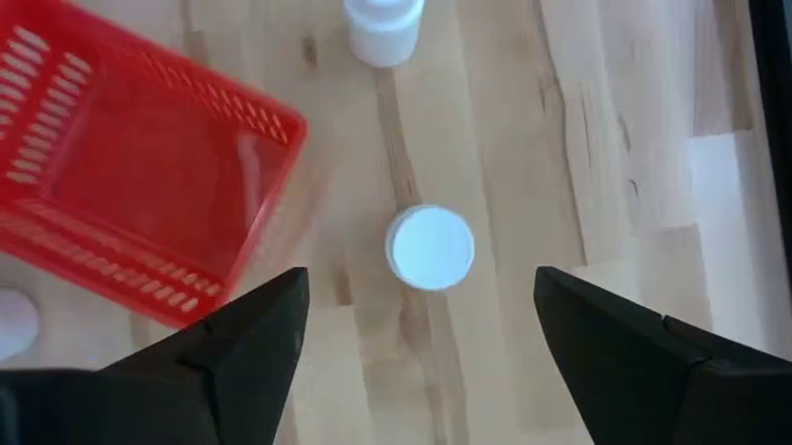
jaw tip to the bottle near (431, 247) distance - 0.06 m.
